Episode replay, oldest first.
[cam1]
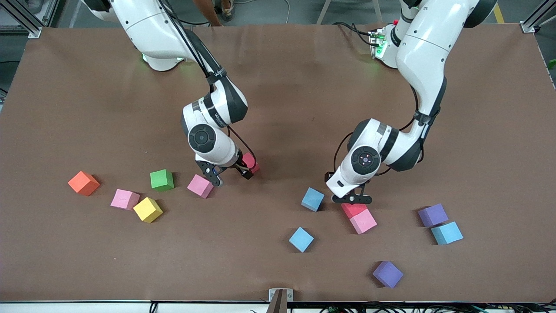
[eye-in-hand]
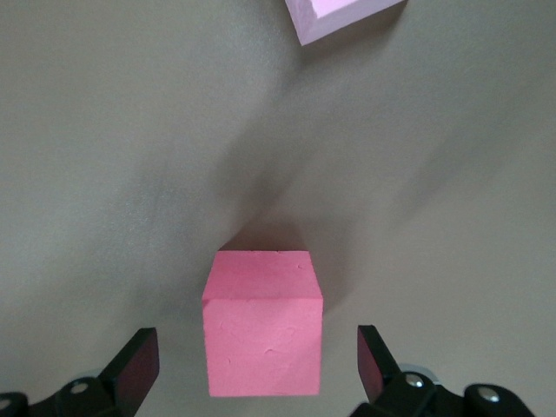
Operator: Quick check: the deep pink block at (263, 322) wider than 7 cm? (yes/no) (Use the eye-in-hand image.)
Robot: no
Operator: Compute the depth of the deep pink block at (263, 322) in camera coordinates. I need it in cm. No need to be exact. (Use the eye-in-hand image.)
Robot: about 15 cm
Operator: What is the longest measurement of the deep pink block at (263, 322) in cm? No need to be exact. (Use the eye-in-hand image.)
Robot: about 8 cm
